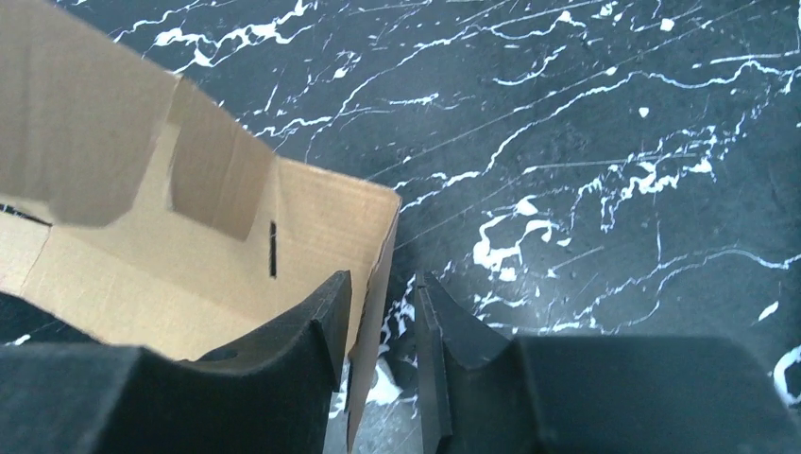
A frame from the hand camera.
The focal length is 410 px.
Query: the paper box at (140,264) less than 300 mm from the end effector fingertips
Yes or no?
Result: yes
